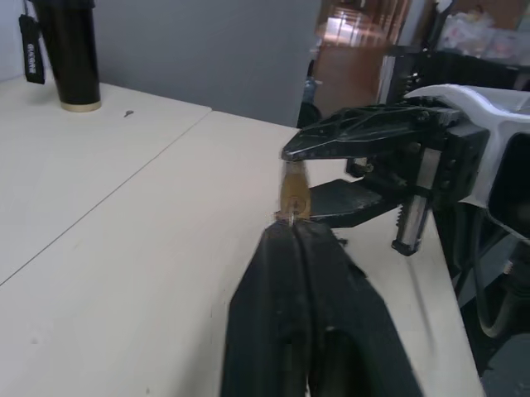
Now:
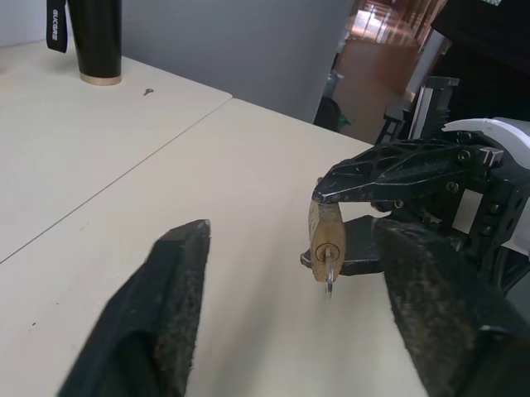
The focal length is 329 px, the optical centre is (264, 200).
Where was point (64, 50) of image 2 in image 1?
[42, 82]
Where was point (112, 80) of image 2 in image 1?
[92, 106]
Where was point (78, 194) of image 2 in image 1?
[67, 216]
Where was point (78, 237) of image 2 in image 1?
[70, 257]
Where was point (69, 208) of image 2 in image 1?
[59, 230]
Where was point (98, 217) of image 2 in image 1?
[88, 236]
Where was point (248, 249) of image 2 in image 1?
[238, 250]
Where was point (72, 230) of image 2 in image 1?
[64, 250]
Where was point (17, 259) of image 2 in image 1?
[12, 283]
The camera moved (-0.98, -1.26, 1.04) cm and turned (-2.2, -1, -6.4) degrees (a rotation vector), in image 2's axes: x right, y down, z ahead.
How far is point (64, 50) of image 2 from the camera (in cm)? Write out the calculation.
Same point in image 1: (42, 82)
Lens distortion: small
Corrected for the turn = (42, 82) rotated by (2.2, 1, 6.4) degrees = (62, 45)
Disparity in y = 45 − 50 = -5 px, too small to triangulate
Estimated depth ≈ 48.9 cm
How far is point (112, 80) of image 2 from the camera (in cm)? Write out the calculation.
Same point in image 1: (92, 106)
Lens distortion: small
Corrected for the turn = (92, 106) rotated by (2.2, 1, 6.4) degrees = (109, 75)
Disparity in y = 75 − 80 = -5 px, too small to triangulate
Estimated depth ≈ 53.1 cm
